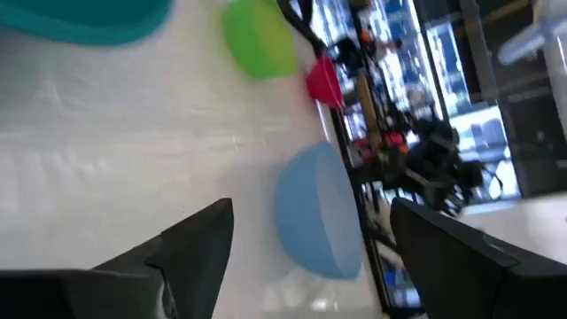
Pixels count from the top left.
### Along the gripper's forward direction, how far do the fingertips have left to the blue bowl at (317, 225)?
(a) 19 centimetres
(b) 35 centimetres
(a)

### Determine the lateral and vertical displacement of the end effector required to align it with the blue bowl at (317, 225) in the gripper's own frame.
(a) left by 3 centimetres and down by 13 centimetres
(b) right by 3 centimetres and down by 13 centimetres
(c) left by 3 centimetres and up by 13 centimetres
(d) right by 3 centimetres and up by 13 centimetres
(b)

